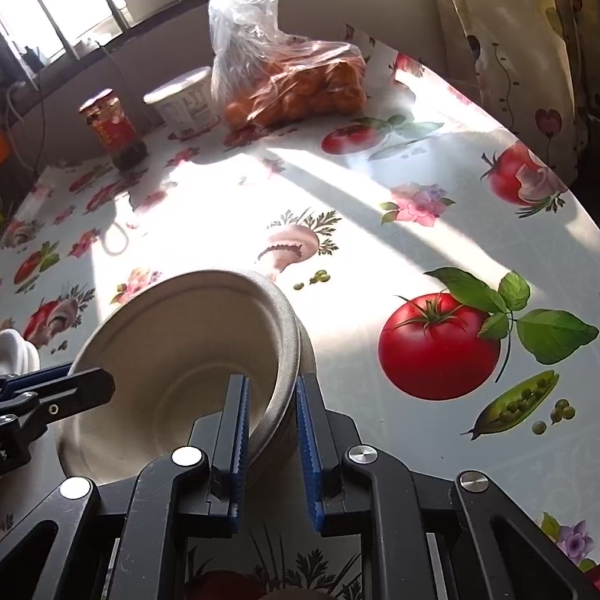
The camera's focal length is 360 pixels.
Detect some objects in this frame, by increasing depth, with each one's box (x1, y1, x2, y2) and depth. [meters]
white plastic lid: [143, 67, 212, 105], 0.490 m
glass jar: [79, 89, 147, 171], 0.492 m
white plastic tub: [144, 67, 220, 140], 0.497 m

